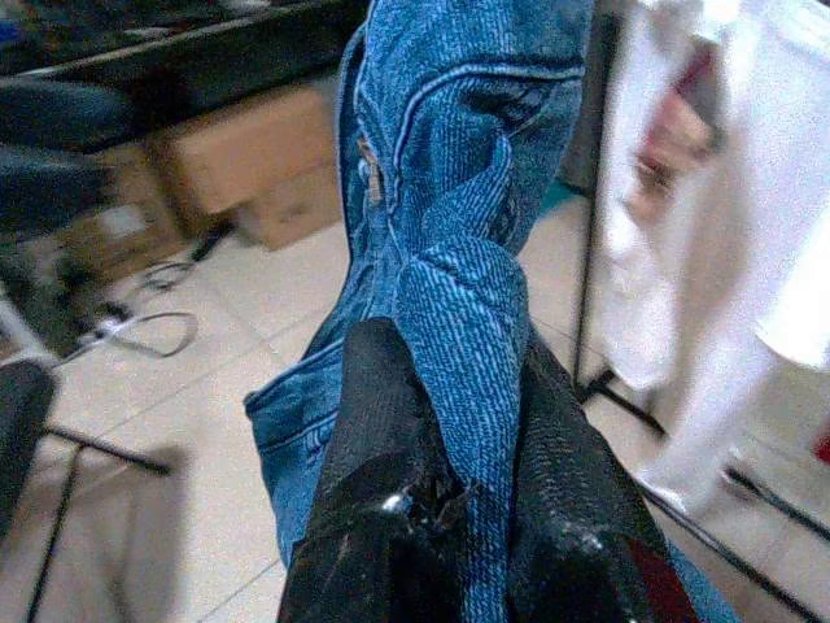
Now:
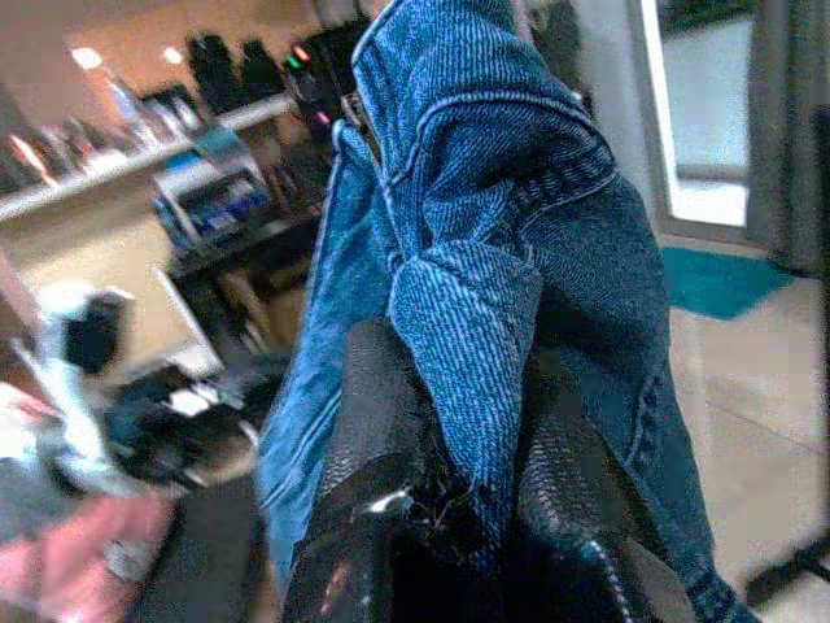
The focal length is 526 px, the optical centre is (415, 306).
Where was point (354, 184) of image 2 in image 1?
moved
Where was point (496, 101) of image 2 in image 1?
moved
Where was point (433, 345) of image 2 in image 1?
moved
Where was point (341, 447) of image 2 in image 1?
on the gripper
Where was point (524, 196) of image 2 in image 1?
moved
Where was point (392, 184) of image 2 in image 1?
moved
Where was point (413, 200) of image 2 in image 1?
moved
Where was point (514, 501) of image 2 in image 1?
on the gripper
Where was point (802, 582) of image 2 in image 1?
hidden
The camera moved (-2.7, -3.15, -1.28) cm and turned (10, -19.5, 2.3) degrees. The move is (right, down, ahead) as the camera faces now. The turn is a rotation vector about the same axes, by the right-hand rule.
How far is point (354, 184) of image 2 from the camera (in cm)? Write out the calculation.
Same point in image 1: it moved, so can't triangulate
Estimated depth ≈ 13.1 cm
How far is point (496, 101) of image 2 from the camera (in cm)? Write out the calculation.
Same point in image 1: it moved, so can't triangulate
Estimated depth ≈ 8.7 cm
